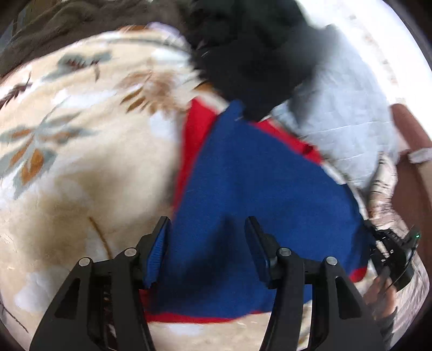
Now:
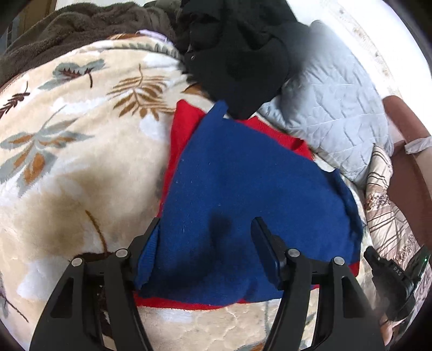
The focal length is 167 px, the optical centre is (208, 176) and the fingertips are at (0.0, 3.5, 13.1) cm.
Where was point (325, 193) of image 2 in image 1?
[332, 199]
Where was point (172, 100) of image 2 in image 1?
[184, 97]
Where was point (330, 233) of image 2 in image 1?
[335, 240]
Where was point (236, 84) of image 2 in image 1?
[251, 85]
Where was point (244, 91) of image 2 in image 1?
[258, 92]
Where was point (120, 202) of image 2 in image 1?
[126, 208]
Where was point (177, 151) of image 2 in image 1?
[191, 152]
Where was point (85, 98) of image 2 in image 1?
[91, 91]
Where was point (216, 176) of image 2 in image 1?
[230, 178]
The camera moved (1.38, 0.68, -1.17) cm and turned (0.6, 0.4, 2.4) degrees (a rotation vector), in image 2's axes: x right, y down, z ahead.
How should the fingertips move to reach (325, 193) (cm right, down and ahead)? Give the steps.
Match in image 1: (332, 199)
Lens distortion: too large to triangulate
Estimated depth ~ 22.1 cm
Right of the camera ~ 19.0 cm
Down from the camera ~ 2.7 cm
From the fingertips = (right, down, depth) - fingertips = (19.0, 2.7, 22.1) - (0.0, 3.5, 13.1) = (19.0, -0.8, 9.0) cm
Is that point where the fingertips would close? no
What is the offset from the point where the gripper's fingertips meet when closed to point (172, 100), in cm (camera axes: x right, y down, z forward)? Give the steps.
Match in image 1: (184, 97)
Lens distortion: small
With the camera's turn undone = (184, 97) rotated by (-0.6, -0.4, -2.4) degrees = (180, 100)
Parallax in x = 180 - 172 = 8 px, too small to triangulate
Estimated depth ~ 25.7 cm
Right of the camera ~ -6.0 cm
Down from the camera ~ -13.0 cm
From the fingertips = (right, down, depth) - fingertips = (-6.0, -13.0, 25.7) - (0.0, 3.5, 13.1) = (-6.0, -16.5, 12.6) cm
Is that point where the fingertips would close? no
